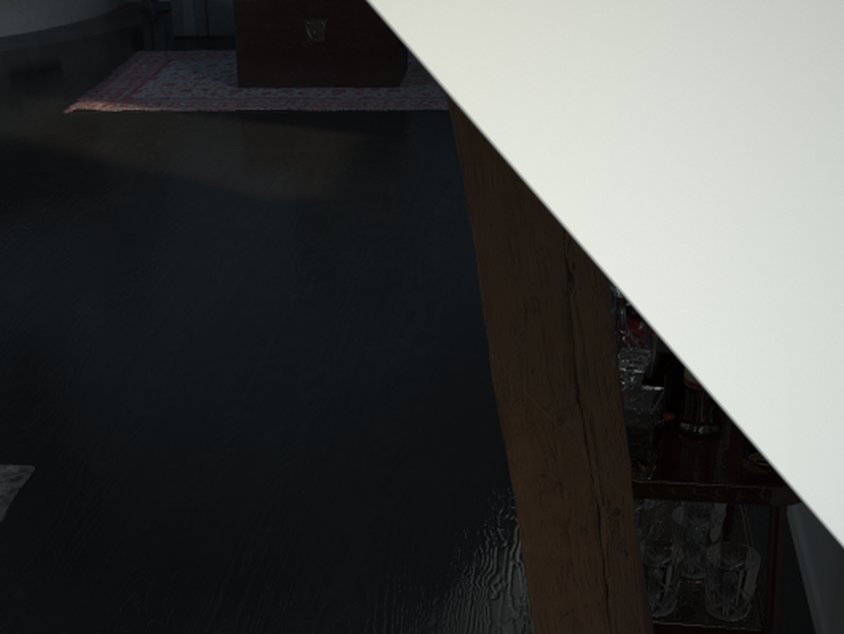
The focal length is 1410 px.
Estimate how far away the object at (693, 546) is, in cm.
267.5
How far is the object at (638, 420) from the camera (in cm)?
241.0
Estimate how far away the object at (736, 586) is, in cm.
254.8
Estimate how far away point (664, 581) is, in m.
2.526
